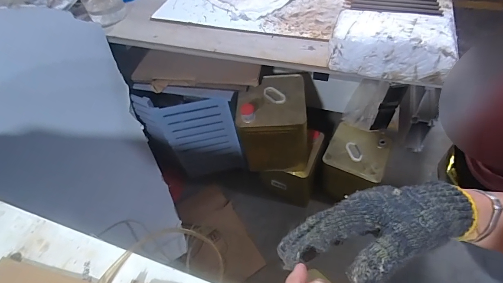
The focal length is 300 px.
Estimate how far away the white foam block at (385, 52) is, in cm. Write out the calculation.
Edge pixels: (329, 43), (457, 52)
Real size ≈ 27.8 cm
Apparent size = sqrt((457 - 329)^2 + (52 - 43)^2) = 128 px
Depth = focal length * real size / apparent size = 300 * 27.8 / 128 = 65.2 cm
